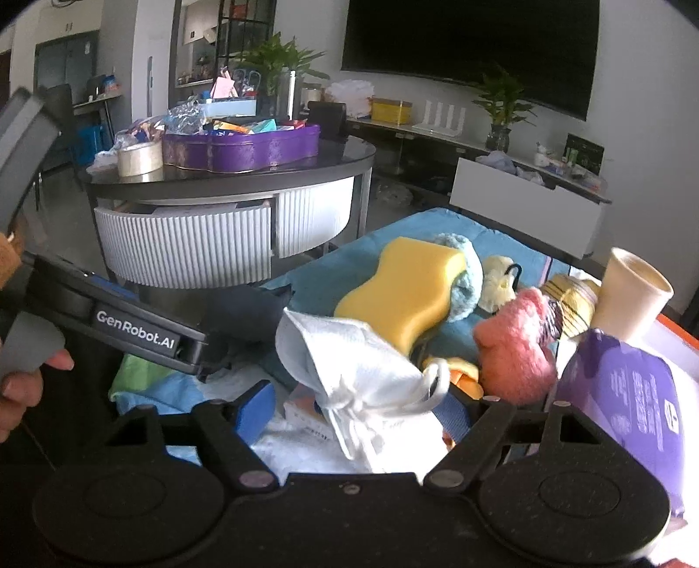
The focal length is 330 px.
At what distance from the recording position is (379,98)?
1.405 meters

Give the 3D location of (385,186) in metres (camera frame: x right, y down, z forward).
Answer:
(0.169, -0.597, 1.554)

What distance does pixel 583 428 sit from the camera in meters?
0.067

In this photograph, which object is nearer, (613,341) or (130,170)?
(613,341)

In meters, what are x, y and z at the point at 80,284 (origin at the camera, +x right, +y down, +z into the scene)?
(-0.093, -0.007, 0.082)

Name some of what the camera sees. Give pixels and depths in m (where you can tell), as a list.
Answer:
- purple pack [634,402]
- white drawstring pouch [358,372]: 0.121 m

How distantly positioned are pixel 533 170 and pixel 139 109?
285.2 centimetres

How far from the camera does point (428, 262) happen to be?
24.4cm

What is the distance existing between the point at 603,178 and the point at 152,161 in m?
1.636

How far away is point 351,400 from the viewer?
117 mm

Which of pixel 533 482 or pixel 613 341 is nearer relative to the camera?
pixel 533 482

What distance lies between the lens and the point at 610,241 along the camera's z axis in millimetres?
1167

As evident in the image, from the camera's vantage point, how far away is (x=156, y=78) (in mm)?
1859

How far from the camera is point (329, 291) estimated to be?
0.307 metres

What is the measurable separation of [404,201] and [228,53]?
279.7 centimetres

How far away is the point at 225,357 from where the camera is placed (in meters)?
0.207

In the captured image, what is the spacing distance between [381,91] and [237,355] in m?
1.768

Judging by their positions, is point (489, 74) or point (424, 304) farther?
point (489, 74)
